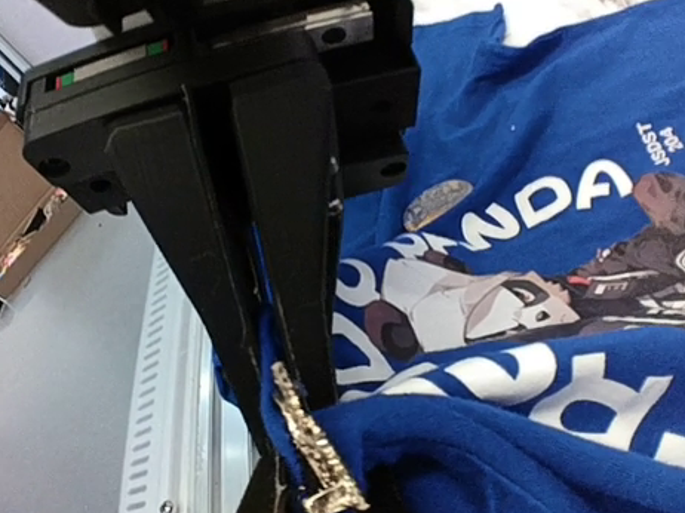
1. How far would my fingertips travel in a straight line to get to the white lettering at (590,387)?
Distance is 6 centimetres.
